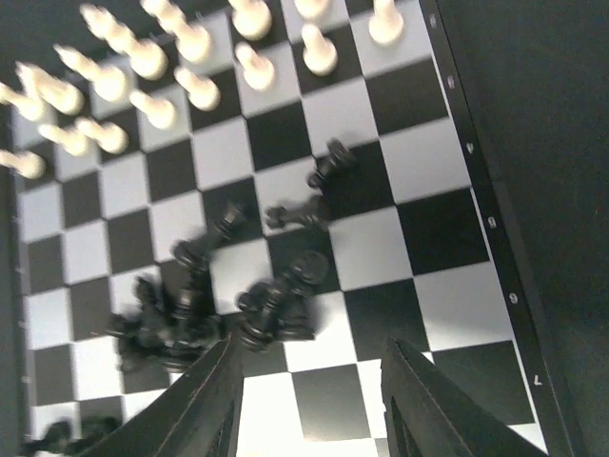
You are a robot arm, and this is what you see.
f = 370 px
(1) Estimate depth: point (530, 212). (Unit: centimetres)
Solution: 16.3
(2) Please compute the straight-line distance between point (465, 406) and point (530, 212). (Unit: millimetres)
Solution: 133
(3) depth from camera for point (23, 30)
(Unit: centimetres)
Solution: 27.3
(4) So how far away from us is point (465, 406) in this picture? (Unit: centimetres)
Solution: 5.9
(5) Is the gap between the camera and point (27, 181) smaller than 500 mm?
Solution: yes
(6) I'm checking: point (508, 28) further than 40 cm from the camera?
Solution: no
